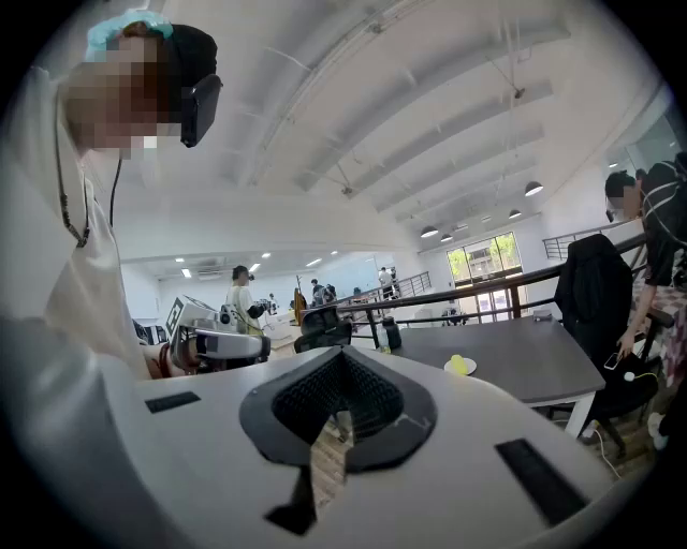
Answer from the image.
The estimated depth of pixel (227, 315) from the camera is two hundred thirty millimetres.
